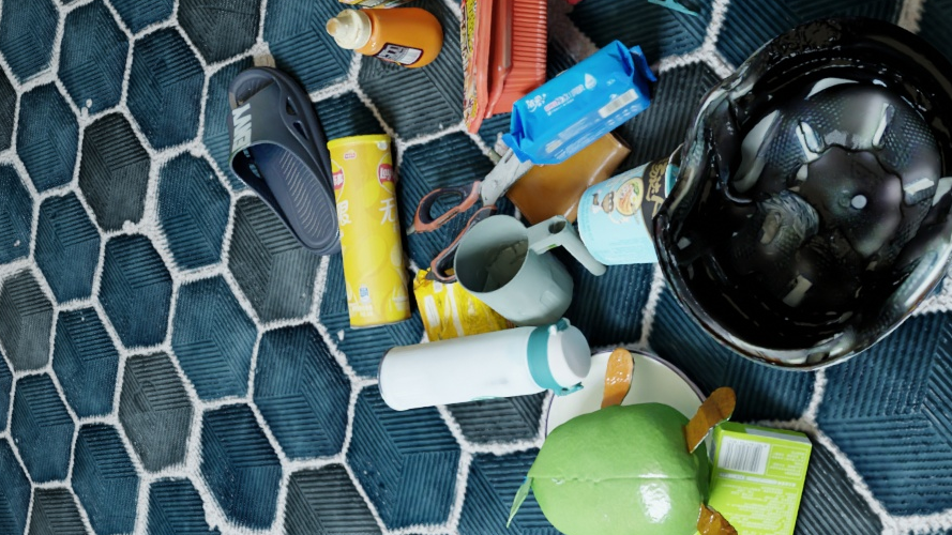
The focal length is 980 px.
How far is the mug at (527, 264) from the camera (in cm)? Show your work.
Edges: (472, 226), (564, 314)
Physical span parallel to the image plane ~ 12.5 cm
Span in the image = sqrt((564 - 472)**2 + (314 - 226)**2) = 127 px
Distance = focal length * physical span / span in the image = 980 * 12.5 / 127 = 96.5 cm
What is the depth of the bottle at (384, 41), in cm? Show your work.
Edges: (326, 31), (442, 31)
Physical span parallel to the image plane ~ 12.3 cm
Span in the image = 442 - 326 = 116 px
Distance = focal length * physical span / span in the image = 980 * 12.3 / 116 = 103.9 cm
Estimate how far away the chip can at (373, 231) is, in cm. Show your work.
Edges: (358, 135), (381, 325)
Physical span parallel to the image plane ~ 21.7 cm
Span in the image = sqrt((381 - 358)**2 + (325 - 135)**2) = 191 px
Distance = focal length * physical span / span in the image = 980 * 21.7 / 191 = 111.3 cm
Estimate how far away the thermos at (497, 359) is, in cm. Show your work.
Edges: (379, 389), (591, 352)
Physical span parallel to the image plane ~ 21.5 cm
Span in the image = sqrt((591 - 379)**2 + (389 - 352)**2) = 215 px
Distance = focal length * physical span / span in the image = 980 * 21.5 / 215 = 98.0 cm
